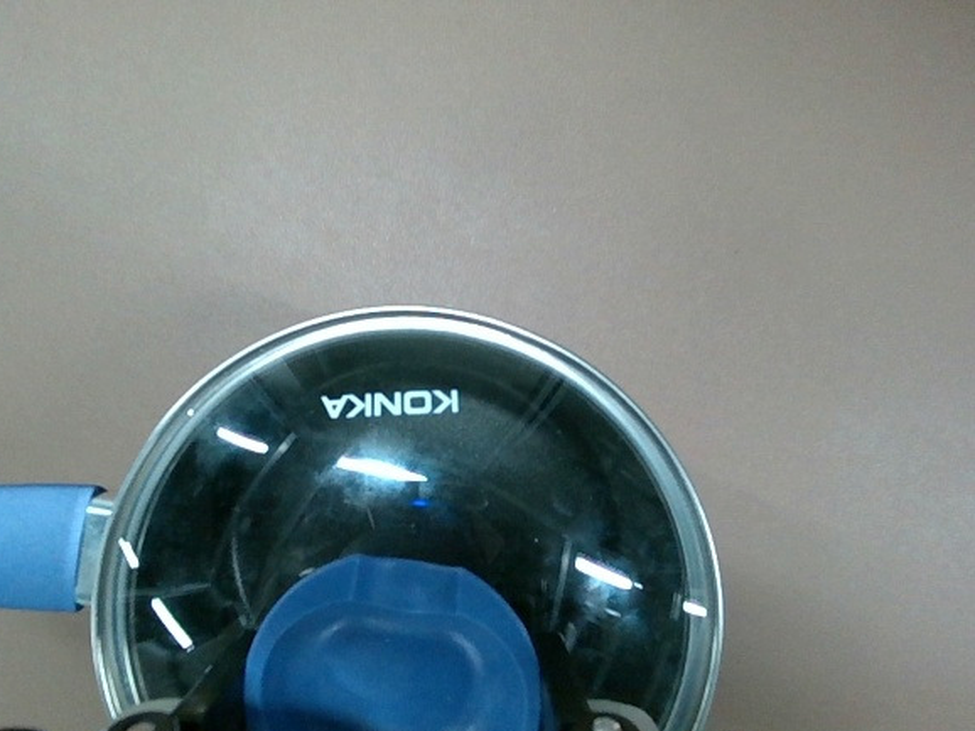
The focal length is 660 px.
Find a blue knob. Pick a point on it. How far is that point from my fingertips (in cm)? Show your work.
Where the fingertips would meet: pixel (399, 659), depth ~ 16.4 cm
Blue knob: pixel (397, 667), depth ~ 13.2 cm
Forward = object depth - fingertip depth = 13.2 - 16.4 = -3.2 cm
Right of the fingertips ~ 0.2 cm
Down from the fingertips ~ -1.1 cm
Total distance = sqrt(forward**2 + right**2 + down**2) = sqrt((-3.2)**2 + 0.2**2 + (-1.1)**2) = 3.4 cm
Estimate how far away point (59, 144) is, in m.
0.263
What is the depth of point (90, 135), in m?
0.262
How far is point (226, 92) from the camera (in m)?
0.261
